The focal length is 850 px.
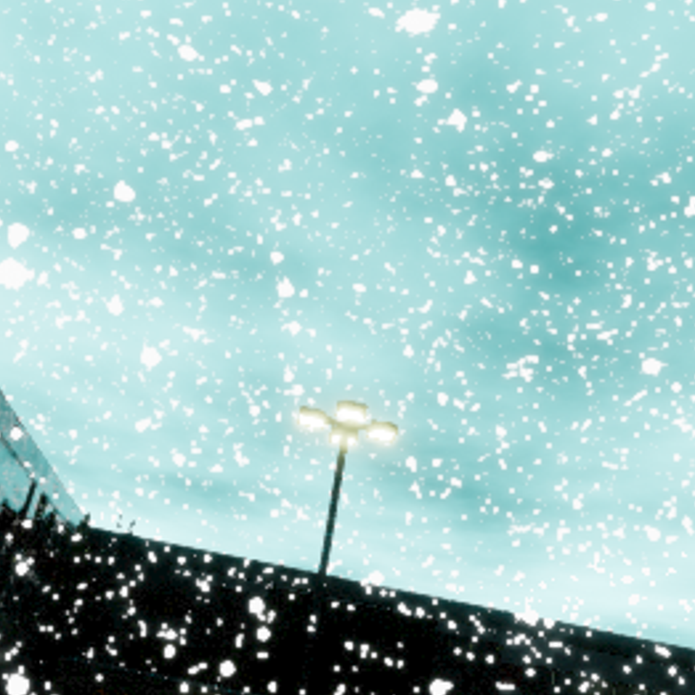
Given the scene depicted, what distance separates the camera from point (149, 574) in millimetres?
42026

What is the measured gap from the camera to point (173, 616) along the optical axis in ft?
135

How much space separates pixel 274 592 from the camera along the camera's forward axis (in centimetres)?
3175

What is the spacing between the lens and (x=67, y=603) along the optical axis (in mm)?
40506

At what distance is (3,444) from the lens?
28.3 meters

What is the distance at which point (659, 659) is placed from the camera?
43132 millimetres

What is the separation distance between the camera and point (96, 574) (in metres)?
41.7

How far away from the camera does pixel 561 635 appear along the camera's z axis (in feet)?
141

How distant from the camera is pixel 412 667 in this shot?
3121 cm
